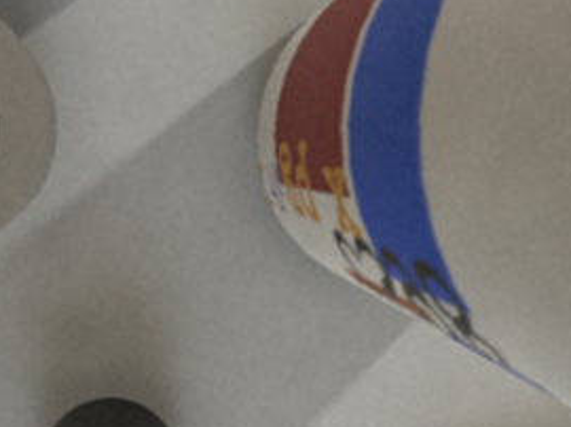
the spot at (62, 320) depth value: 0.150 m
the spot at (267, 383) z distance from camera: 0.162 m
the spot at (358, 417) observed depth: 0.167 m
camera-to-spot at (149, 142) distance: 0.151 m
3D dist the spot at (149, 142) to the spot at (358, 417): 0.080 m
